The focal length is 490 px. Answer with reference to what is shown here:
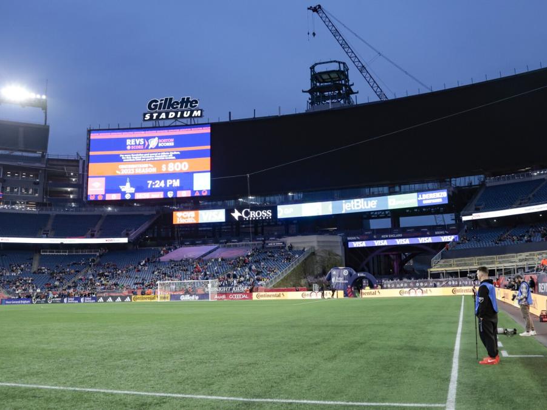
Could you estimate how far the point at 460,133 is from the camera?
60657mm

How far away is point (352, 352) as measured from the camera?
39.5 ft

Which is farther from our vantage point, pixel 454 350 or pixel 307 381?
pixel 454 350

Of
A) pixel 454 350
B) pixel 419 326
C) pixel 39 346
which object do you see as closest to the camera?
pixel 454 350

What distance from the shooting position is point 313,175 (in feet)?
222

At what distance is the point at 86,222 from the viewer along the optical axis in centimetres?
8015

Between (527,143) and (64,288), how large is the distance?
201ft

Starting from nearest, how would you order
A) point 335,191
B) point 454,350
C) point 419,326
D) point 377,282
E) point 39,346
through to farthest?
point 454,350 < point 39,346 < point 419,326 < point 377,282 < point 335,191

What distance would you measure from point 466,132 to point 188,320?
48673 mm

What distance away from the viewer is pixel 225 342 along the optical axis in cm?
1459

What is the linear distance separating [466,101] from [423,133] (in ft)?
21.4

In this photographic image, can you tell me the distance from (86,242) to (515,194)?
200 ft

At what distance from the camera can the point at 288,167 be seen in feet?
225

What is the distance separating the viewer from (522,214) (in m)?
58.0

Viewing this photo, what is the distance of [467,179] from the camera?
64530 mm

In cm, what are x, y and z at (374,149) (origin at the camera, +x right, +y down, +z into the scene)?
(1360, -751, 6499)

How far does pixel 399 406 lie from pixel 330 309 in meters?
23.0

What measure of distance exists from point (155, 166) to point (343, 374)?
66691 millimetres

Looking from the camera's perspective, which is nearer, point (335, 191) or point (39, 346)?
point (39, 346)

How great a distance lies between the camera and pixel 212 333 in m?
17.5

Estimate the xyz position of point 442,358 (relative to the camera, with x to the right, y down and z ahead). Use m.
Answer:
(3.86, 3.51, 10.99)

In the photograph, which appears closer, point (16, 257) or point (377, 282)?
point (377, 282)

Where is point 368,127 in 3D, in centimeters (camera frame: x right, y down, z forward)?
(1287, -1044, 6548)
